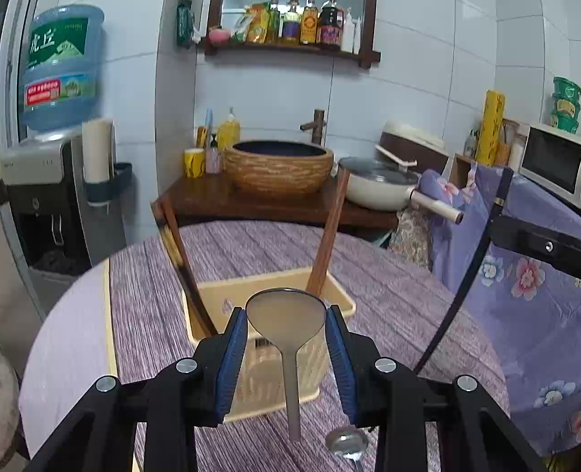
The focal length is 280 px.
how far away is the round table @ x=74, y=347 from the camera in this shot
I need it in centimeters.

~29.2 cm

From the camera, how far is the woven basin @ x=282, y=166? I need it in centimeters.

~79.7 cm

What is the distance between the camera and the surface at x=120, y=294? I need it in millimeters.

~412 mm

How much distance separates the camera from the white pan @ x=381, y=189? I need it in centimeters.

~79.8 cm

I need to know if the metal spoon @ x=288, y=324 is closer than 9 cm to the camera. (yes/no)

no

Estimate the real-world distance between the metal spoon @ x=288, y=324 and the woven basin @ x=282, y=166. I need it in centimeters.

~70.2 cm

